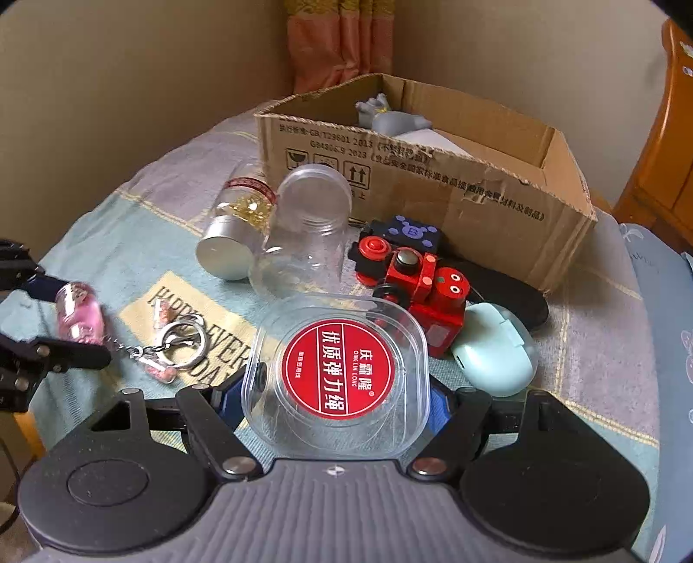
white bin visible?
nope
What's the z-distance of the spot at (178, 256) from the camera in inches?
8.8
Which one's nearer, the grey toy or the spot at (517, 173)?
grey toy
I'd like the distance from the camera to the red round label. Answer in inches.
4.5
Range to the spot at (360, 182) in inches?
8.6
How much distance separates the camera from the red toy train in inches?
5.9
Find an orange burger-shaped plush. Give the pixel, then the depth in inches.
orange burger-shaped plush not visible
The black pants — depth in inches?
not in frame
